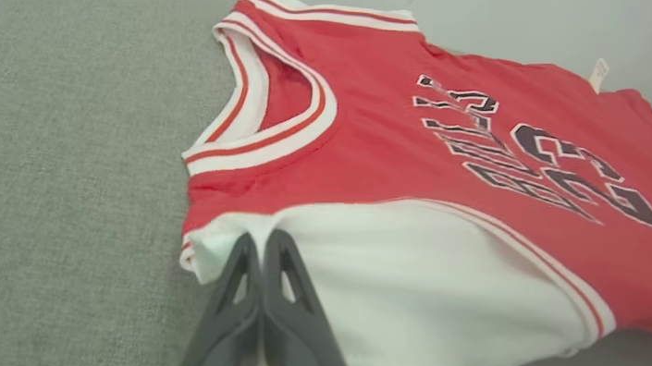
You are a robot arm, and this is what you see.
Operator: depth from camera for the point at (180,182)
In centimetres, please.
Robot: 21.4 cm, roughly.
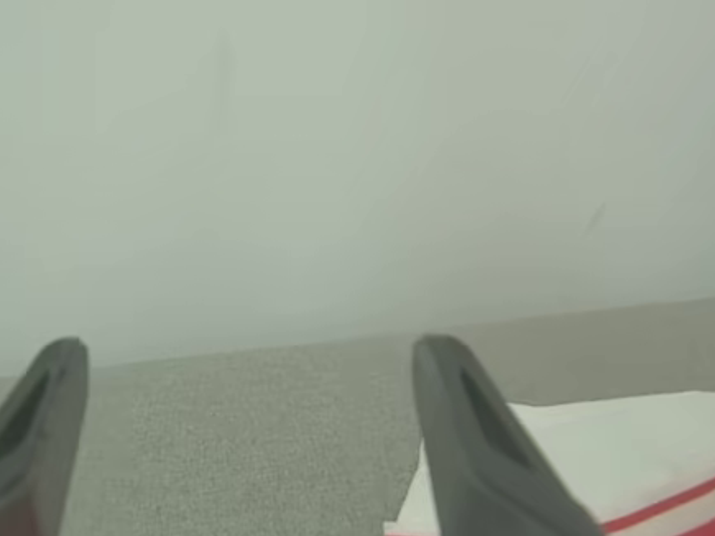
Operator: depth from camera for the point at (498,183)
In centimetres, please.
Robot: 60.9 cm, roughly.
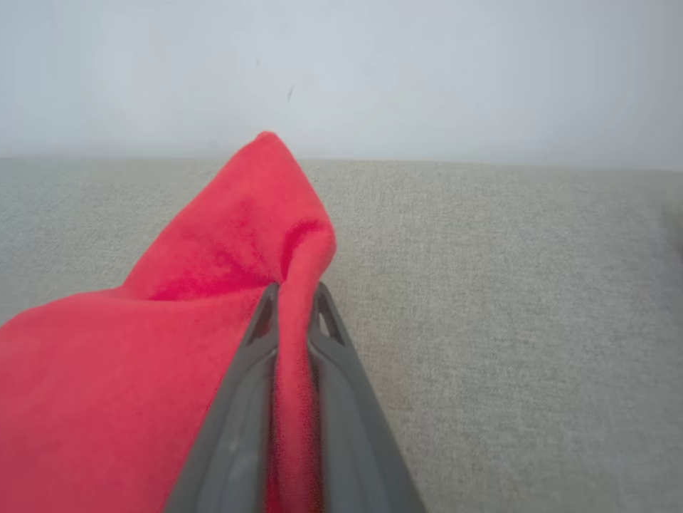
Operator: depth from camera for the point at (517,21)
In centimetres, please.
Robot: 35.1 cm, roughly.
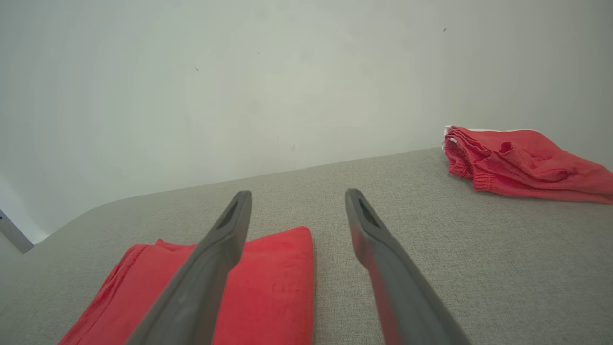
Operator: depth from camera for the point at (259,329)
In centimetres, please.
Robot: 18.6 cm, roughly.
